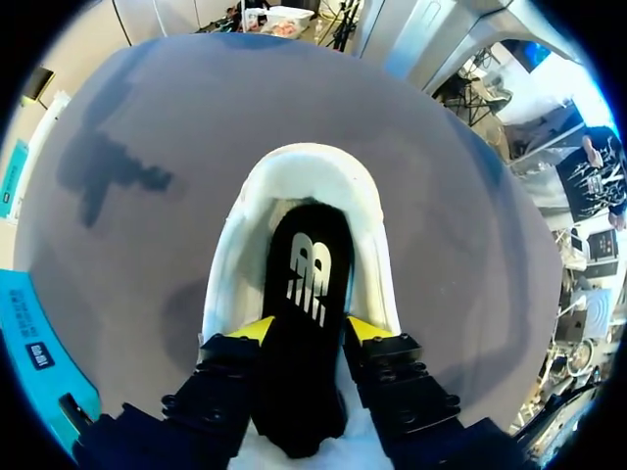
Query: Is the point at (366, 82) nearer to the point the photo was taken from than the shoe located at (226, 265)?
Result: No
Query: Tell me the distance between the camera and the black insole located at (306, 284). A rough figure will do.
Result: About 118 mm.
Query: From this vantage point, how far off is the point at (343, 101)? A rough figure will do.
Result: Estimated at 209 mm.
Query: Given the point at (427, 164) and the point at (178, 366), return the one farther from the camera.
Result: I'd go with the point at (427, 164).
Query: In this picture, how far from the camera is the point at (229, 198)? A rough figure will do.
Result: I'd estimate 175 mm.
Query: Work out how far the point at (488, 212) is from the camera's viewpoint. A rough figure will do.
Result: Depth: 219 mm.
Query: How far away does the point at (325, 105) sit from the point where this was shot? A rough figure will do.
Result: Roughly 205 mm.
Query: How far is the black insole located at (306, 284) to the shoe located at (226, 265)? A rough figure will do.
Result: Close to 46 mm.
